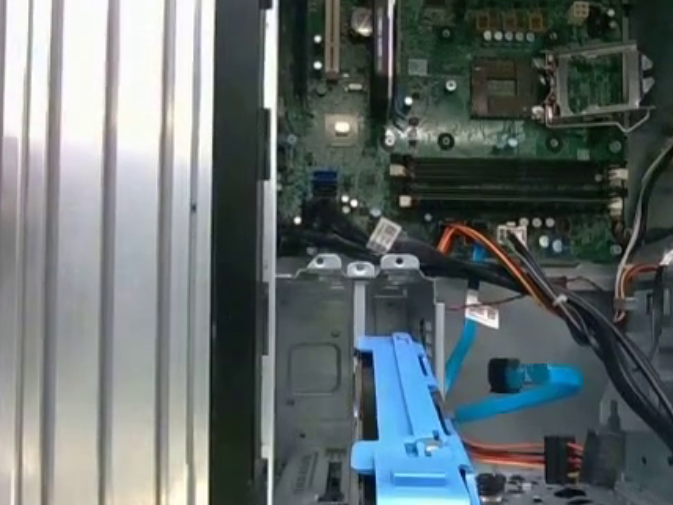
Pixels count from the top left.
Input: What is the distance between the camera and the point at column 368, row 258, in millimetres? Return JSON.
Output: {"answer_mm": 361}
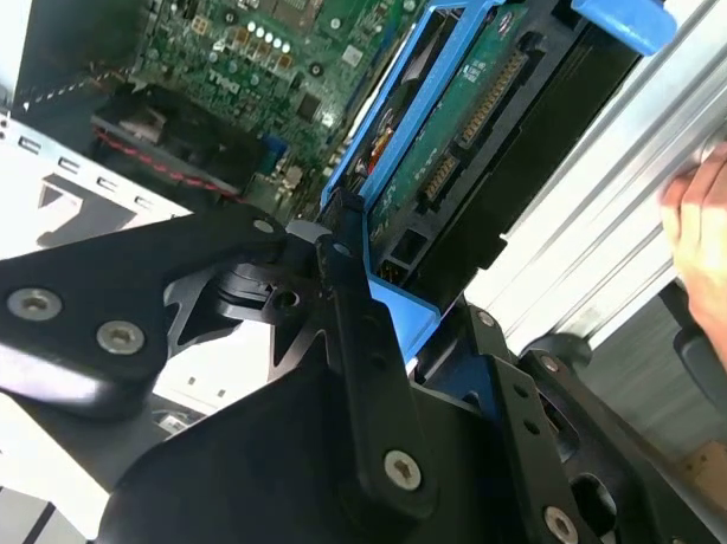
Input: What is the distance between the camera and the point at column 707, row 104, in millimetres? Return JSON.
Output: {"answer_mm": 394}
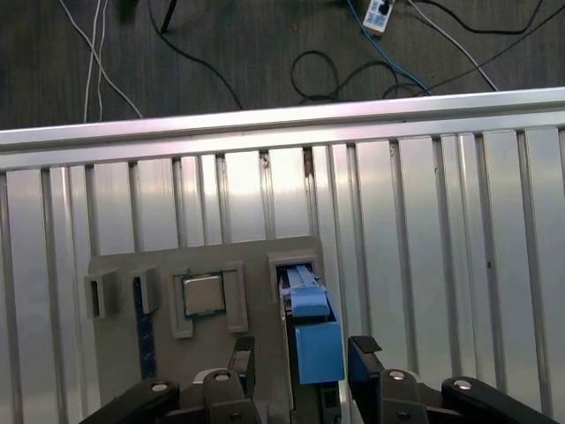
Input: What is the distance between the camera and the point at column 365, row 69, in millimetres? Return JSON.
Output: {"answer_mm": 1171}
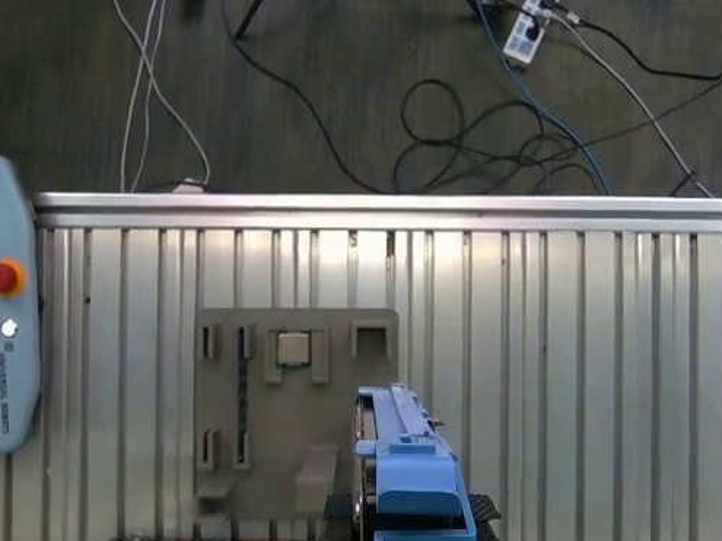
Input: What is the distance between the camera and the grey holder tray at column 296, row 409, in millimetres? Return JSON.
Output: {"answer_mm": 589}
